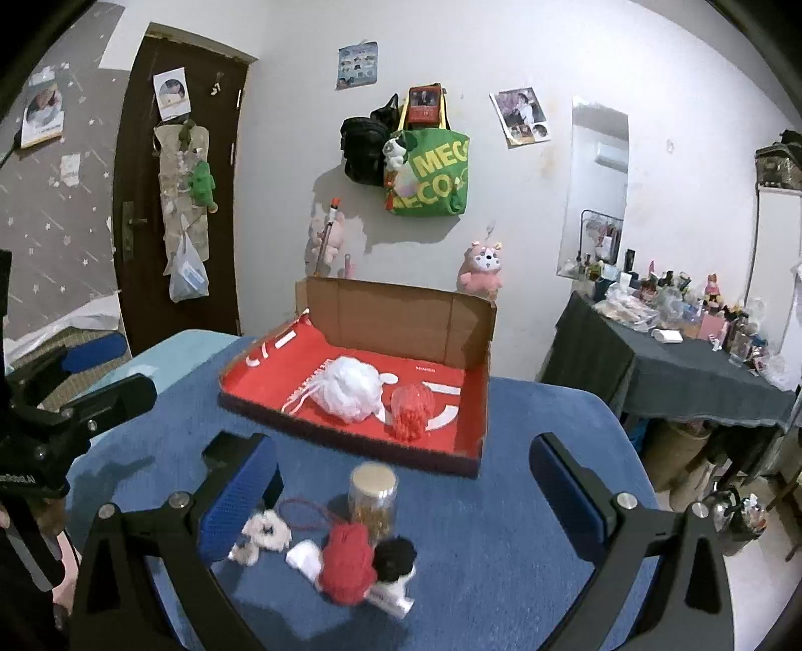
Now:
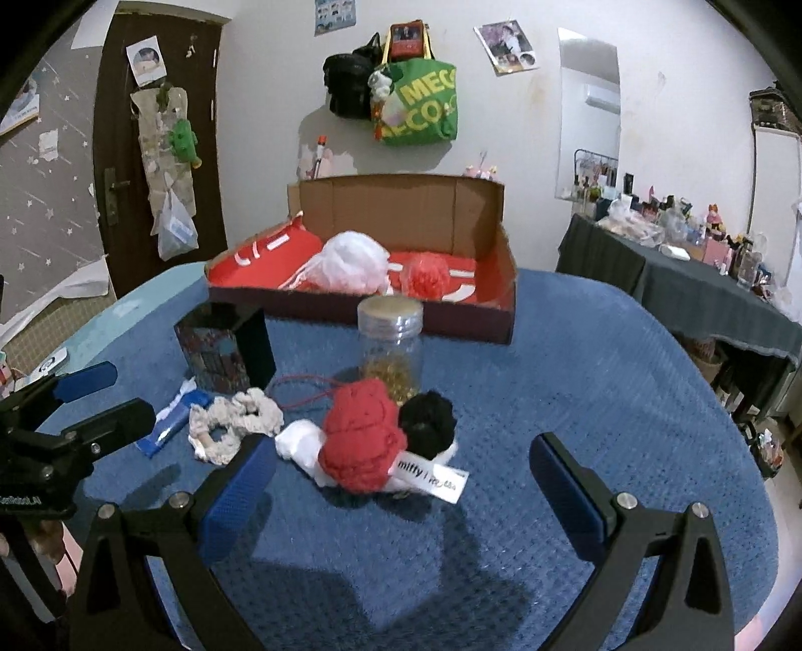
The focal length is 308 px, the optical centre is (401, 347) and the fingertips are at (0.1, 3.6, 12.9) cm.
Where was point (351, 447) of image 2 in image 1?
[340, 578]
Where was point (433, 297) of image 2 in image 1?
[417, 432]
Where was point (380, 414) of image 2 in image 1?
[361, 559]
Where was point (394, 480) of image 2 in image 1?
[366, 601]
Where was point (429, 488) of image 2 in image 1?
[387, 608]
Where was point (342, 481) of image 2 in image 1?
[333, 596]
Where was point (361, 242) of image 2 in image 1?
[358, 371]
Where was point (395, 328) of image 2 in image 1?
[377, 497]
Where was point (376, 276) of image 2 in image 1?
[370, 403]
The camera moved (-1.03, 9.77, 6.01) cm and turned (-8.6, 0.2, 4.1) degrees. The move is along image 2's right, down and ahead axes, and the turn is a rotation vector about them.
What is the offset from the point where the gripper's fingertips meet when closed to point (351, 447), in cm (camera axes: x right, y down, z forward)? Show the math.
In image 1: (340, 578)
Lens distortion: too large to triangulate
Depth by eye ≈ 13.6 cm
Right of the camera ≈ -2.3 cm
Down from the camera ≈ 4.6 cm
From the fingertips = (right, down, depth) - fingertips = (-2.3, 4.6, 13.6) - (0.1, 3.6, 12.9) = (-2.4, 1.0, 0.7) cm
Between the fingers? maybe
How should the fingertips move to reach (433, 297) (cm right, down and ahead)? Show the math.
In image 1: (417, 432)
Lens distortion: small
With the camera's turn undone = (417, 432) rotated by (8.6, -0.2, -4.1) degrees = (420, 383)
Shift in y = 383 - 297 = 86 px
Pixels from centre = 383 - 347 = 36 px
Depth = (focal length × move down - pixels from centre × move ahead) / shift = (308 × 9.77 - 36 × 6.01) / 86 = (3009.16 - 216.36) / 86 = 2792.8 / 86 = 32.5 cm
Right of the camera = (x - centre x) × depth / focal length = (433 - 401) × 32.5 / 308 = 3.4 cm
Down from the camera = (y - centre y) × depth / focal length = (297 - 347) × 32.5 / 308 = -5.3 cm
From the fingertips = (right, down, depth) - fingertips = (3.4, -5.3, 32.5) - (0.1, 3.6, 12.9) = (3.3, -8.9, 19.6) cm
Between the fingers? no
